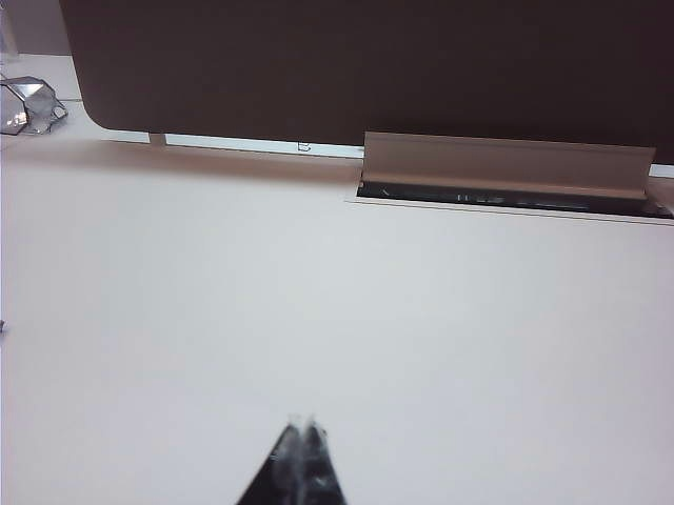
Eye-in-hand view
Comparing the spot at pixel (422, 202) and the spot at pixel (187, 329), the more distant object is the spot at pixel (422, 202).
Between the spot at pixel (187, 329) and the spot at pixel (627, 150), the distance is 0.55 m.
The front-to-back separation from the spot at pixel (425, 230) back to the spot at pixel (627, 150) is 0.09 m.
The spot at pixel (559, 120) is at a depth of 0.62 m.
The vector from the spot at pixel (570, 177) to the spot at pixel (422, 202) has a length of 0.20 m.
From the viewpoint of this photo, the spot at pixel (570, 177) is 0.61 m away.
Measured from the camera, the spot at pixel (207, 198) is 0.56 m away.
